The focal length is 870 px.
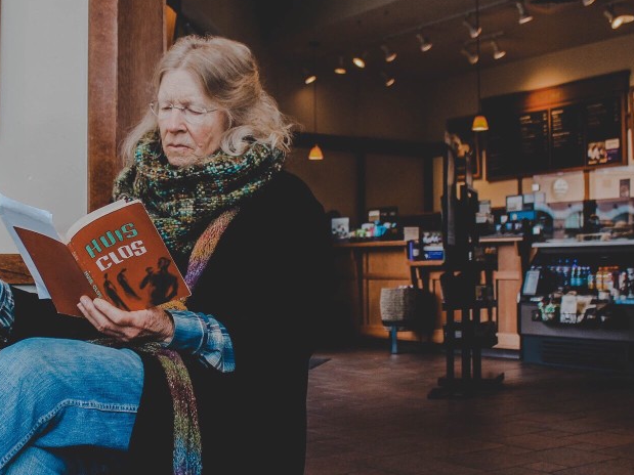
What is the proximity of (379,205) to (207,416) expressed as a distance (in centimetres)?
1020

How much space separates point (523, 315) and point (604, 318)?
76 centimetres

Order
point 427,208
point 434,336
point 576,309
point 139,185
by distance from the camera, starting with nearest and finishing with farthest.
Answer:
point 139,185
point 576,309
point 434,336
point 427,208

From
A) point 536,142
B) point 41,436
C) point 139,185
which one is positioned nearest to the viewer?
point 41,436

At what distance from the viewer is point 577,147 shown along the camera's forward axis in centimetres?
993

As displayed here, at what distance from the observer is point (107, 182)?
235 cm

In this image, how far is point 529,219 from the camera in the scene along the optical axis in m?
7.79

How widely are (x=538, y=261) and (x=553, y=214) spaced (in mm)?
3299

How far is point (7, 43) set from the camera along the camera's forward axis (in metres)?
2.24

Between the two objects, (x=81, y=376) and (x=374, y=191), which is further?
(x=374, y=191)

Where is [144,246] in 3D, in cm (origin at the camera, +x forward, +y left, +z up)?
(155, 31, -2)

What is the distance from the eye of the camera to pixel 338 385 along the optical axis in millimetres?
5788

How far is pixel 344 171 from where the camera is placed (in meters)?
11.2

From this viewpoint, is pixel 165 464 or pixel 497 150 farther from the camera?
pixel 497 150

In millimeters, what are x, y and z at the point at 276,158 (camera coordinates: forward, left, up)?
(1824, 86, 165)

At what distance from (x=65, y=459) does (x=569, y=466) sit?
2.60 m

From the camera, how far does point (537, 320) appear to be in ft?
22.5

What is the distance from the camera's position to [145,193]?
191cm

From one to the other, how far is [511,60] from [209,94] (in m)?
9.15

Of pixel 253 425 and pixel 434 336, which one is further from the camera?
pixel 434 336

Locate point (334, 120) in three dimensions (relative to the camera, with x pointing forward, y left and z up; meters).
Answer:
(11.04, -0.21, 1.46)

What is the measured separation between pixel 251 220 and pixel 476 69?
968cm

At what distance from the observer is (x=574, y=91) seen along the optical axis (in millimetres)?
9937
